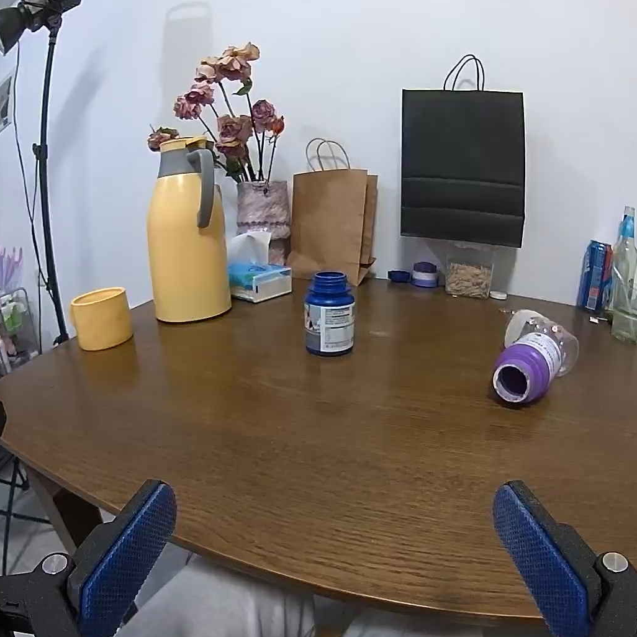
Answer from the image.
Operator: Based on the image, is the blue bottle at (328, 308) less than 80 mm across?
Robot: Yep
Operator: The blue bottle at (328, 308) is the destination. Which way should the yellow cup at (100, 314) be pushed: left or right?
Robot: Right
